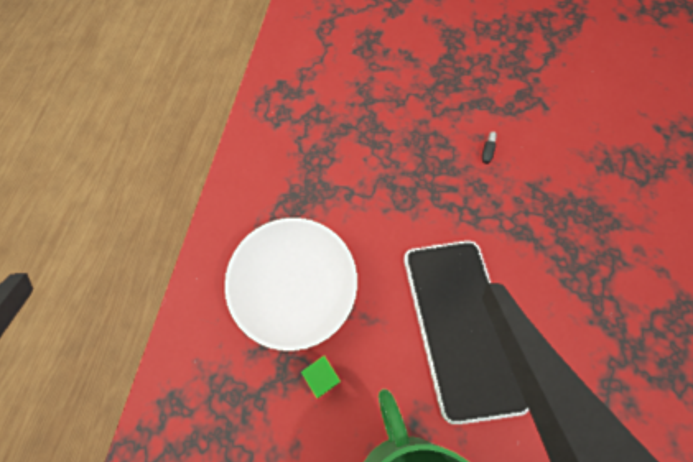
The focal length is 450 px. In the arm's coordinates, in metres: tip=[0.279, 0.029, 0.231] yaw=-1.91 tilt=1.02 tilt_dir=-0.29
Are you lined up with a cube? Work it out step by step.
Cube: pixel (320, 377)
Spot straight below the gripper: (321, 375)
Gap right in the image ≈ -0.002 m
Gap up in the image ≈ -0.002 m
Image right, in the arm's axes = (cos(yaw), sin(yaw)) = (cos(-1.91), sin(-1.91)) = (-0.333, -0.943)
Image up, in the arm's axes = (-sin(yaw), cos(yaw)) = (0.943, -0.333)
Move = gap right × image right + gap up × image up = -0.002 × (-0.333, -0.943) + (-0.002) × (0.943, -0.333) = (-0.001, 0.003) m
New position = tip + move = (0.279, 0.029) + (-0.001, 0.003) = (0.278, 0.032) m
Length of the move = √((-0.001)² + 0.003²) = 0.003 m
Lined up (within 0.02 m)? 0.003 < 0.02, so yes
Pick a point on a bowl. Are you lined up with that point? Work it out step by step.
Bowl: pixel (290, 283)
Spot straight below the gripper: (321, 375)
Gap right in the image ≈ -0.031 m
Gap up in the image ≈ 0.083 m
Image right, in the arm's axes = (cos(yaw), sin(yaw)) = (cos(-1.91), sin(-1.91)) = (-0.333, -0.943)
Image up, in the arm's axes = (-sin(yaw), cos(yaw)) = (0.943, -0.333)
Move = gap right × image right + gap up × image up = -0.031 × (-0.333, -0.943) + 0.083 × (0.943, -0.333) = (0.089, 0.002) m
New position = tip + move = (0.279, 0.029) + (0.089, 0.002) = (0.368, 0.031) m
Length of the move = √(0.089² + 0.002²) = 0.089 m
Lined up (within 0.02 m)? 0.089 ≥ 0.02, so no
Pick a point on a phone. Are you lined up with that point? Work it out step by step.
Phone: pixel (461, 334)
Spot straight below the gripper: (321, 375)
Gap right in the image ≈ 0.125 m
Gap up in the image ≈ 0.036 m
Image right, in the arm's axes = (cos(yaw), sin(yaw)) = (cos(-1.91), sin(-1.91)) = (-0.333, -0.943)
Image up, in the arm's axes = (-sin(yaw), cos(yaw)) = (0.943, -0.333)
Move = gap right × image right + gap up × image up = 0.125 × (-0.333, -0.943) + 0.036 × (0.943, -0.333) = (-0.008, -0.130) m
New position = tip + move = (0.279, 0.029) + (-0.008, -0.130) = (0.271, -0.101) m
Length of the move = √((-0.008)² + (-0.130)²) = 0.130 m
Lined up (within 0.02 m)? 0.130 ≥ 0.02, so no
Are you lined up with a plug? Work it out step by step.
Plug: pixel (489, 148)
Spot straight below the gripper: (321, 375)
Gap right in the image ≈ 0.180 m
Gap up in the image ≈ 0.226 m
Image right, in the arm's axes = (cos(yaw), sin(yaw)) = (cos(-1.91), sin(-1.91)) = (-0.333, -0.943)
Image up, in the arm's axes = (-sin(yaw), cos(yaw)) = (0.943, -0.333)
Move = gap right × image right + gap up × image up = 0.180 × (-0.333, -0.943) + 0.226 × (0.943, -0.333) = (0.153, -0.245) m
New position = tip + move = (0.279, 0.029) + (0.153, -0.245) = (0.432, -0.216) m
Length of the move = √(0.153² + (-0.245)²) = 0.289 m
Lined up (within 0.02 m)? 0.289 ≥ 0.02, so no
